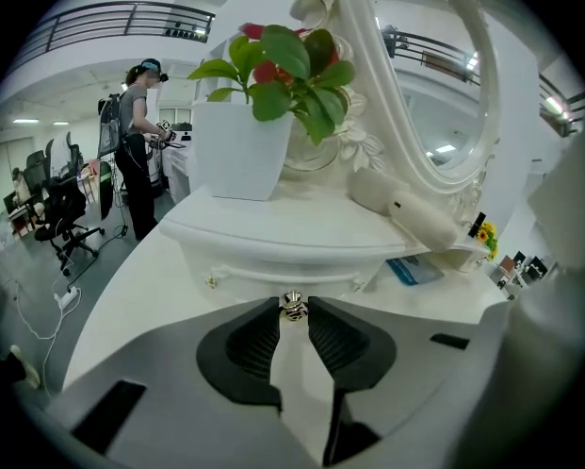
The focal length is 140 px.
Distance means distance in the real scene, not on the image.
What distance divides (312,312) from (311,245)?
0.169 feet

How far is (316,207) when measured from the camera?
126mm

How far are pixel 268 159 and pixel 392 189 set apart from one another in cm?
12.8

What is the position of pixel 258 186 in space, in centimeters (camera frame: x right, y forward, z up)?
(-2.6, 10.5, 3.7)

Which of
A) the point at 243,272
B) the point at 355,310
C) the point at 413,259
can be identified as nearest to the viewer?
the point at 355,310

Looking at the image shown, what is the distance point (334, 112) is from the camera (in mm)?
73

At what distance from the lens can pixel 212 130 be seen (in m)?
0.070

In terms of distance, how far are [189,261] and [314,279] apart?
92mm

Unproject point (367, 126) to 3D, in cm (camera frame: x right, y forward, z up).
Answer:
(10.1, 14.8, 14.3)

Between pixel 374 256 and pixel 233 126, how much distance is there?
0.412 ft

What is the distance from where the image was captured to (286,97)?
6.3 centimetres

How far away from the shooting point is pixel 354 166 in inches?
6.99

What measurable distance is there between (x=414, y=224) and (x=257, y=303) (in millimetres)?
140

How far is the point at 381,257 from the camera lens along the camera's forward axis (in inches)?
3.75

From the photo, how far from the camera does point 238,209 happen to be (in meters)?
0.096

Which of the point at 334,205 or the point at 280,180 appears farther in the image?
the point at 280,180

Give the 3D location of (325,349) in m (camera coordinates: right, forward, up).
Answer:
(0.022, 0.079, -0.077)

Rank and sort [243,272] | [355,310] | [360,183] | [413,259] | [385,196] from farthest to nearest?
[413,259]
[360,183]
[385,196]
[243,272]
[355,310]

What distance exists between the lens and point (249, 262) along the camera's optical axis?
92mm

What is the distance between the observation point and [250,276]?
0.098 metres

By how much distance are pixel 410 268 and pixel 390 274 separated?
56 mm

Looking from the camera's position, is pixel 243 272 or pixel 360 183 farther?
pixel 360 183

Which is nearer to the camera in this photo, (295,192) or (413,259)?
(295,192)
